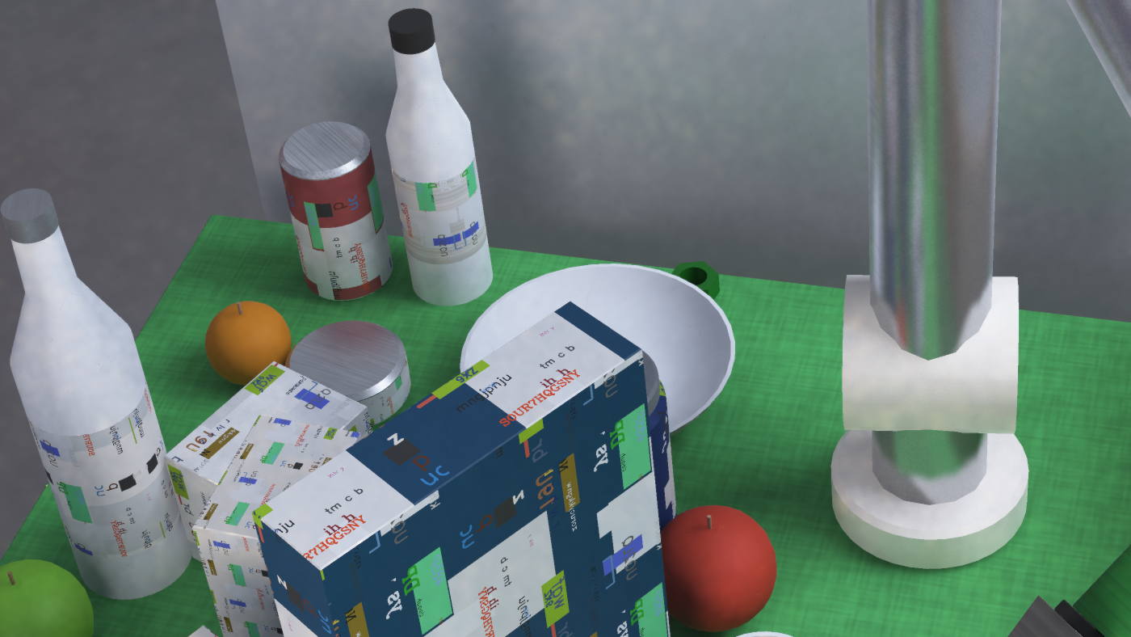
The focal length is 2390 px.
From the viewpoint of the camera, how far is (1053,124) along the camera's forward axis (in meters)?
1.69

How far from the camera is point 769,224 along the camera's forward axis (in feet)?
6.00

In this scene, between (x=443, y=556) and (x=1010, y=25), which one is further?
(x=1010, y=25)

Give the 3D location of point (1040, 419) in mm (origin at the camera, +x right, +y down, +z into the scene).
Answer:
(318, 68, 1600)

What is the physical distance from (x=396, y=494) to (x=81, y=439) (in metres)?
0.35

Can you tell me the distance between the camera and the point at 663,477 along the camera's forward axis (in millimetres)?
1473

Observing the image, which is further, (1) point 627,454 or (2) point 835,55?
(2) point 835,55

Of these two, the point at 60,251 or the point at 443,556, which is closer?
the point at 443,556

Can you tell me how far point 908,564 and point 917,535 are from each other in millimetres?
27

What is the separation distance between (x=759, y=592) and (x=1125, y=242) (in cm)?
46.8

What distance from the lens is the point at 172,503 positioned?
5.045ft

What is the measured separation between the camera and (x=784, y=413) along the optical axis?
1627 mm

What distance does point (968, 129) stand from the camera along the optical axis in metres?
1.31

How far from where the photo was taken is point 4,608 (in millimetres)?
1461

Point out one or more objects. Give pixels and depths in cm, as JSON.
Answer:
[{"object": "can", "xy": [336, 210], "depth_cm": 169.6}]

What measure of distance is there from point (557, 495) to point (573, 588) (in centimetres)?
7.5

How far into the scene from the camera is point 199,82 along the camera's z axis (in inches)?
130.26

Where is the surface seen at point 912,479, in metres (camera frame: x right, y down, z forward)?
(0.217, 0.101, 1.493)
